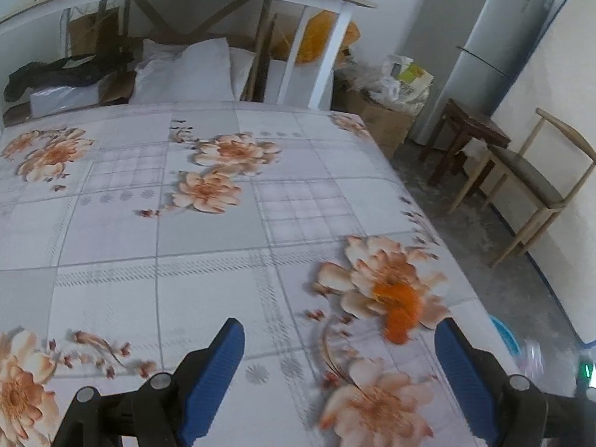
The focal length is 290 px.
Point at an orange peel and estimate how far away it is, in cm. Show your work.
Pixel: (400, 305)
Opposite edges: (393, 283), (408, 336)
Size in pixels = sqrt((408 - 393)^2 + (336 - 283)^2) = 55 px
True size: about 4.8 cm
Depth = focal length * true size / size in pixels = 290 * 4.8 / 55 = 25.3 cm
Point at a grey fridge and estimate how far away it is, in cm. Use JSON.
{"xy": [478, 31], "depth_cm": 118.8}
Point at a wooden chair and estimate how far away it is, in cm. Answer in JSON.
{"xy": [530, 182], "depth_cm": 97.9}
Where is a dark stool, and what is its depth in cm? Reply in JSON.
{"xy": [473, 130], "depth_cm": 124.2}
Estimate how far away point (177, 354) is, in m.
0.166
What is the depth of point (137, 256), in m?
0.203
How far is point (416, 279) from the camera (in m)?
0.281
